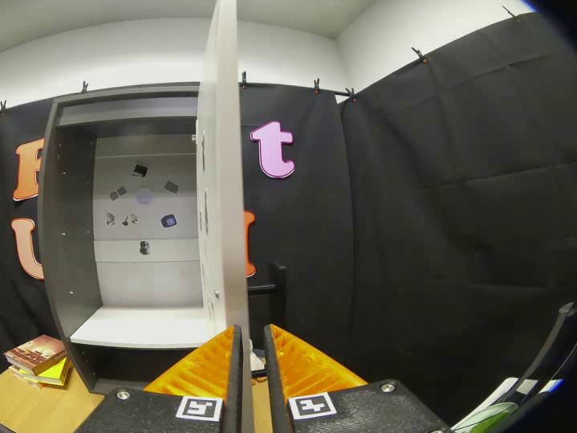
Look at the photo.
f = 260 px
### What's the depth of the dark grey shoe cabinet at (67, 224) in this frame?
around 434mm

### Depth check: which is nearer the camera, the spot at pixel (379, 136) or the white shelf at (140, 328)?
the white shelf at (140, 328)

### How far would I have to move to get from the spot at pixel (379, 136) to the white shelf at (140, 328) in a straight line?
around 1046mm

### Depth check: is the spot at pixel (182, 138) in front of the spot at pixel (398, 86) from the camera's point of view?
yes

